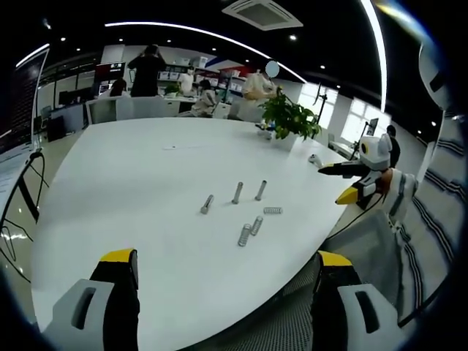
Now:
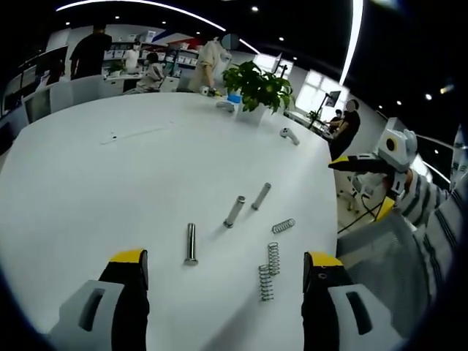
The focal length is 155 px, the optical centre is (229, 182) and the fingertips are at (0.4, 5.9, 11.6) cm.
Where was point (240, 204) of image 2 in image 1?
[240, 186]
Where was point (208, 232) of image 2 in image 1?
[221, 202]
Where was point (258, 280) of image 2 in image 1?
[240, 234]
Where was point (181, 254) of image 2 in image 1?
[199, 208]
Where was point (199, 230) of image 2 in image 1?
[216, 200]
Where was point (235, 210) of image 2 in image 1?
[237, 192]
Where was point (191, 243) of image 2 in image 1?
[208, 203]
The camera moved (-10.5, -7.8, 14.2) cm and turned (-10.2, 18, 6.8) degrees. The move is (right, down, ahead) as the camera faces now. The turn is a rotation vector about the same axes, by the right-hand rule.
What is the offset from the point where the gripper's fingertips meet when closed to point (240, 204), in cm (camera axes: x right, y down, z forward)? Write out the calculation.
Same point in image 1: (240, 186)
Lens distortion: small
Without the rotation = (240, 186) rotated by (10.2, -18, -6.8) degrees = (189, 159)
Shift in x = 189 − 240 = -51 px
Pixels from centre = 189 − 229 = -40 px
Depth = (focal length × move right − pixels from centre × move ahead) / shift = (155 × (-10.5) − (-40) × 14.2) / (-51) = (-1627.5 − (-568)) / (-51) = -1059.5 / (-51) = 20.8 cm
Right of the camera = (x − centre x) × depth / focal length = (240 − 229) × 20.8 / 155 = 1.5 cm
Down from the camera = (y − centre y) × depth / focal length = (204 − 182) × 20.8 / 155 = 3.0 cm
From the fingertips = (right, down, depth) − fingertips = (1.5, 3.0, 20.8) − (0.4, 5.9, 11.6) = (1.1, -2.9, 9.2) cm
If I closed now, would that point be between the fingertips? no
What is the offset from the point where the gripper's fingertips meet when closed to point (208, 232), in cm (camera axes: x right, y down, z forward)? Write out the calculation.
Same point in image 1: (221, 202)
Lens distortion: small
Without the rotation = (221, 202) rotated by (10.2, -18, -6.8) degrees = (171, 178)
Shift in y = 178 − 232 = -54 px
Pixels from centre = 178 − 182 = -4 px
Depth = (focal length × move down − pixels from centre × move ahead) / shift = (155 × (-7.8) − (-4) × 14.2) / (-54) = (-1209 − (-56.8)) / (-54) = -1152.2 / (-54) = 21.3 cm
Right of the camera ≈ -3.0 cm
Down from the camera ≈ 7.2 cm
From the fingertips = (right, down, depth) − fingertips = (-3.0, 7.2, 21.3) − (0.4, 5.9, 11.6) = (-3.4, 1.3, 9.7) cm
If I closed now, would that point be between the fingertips? no
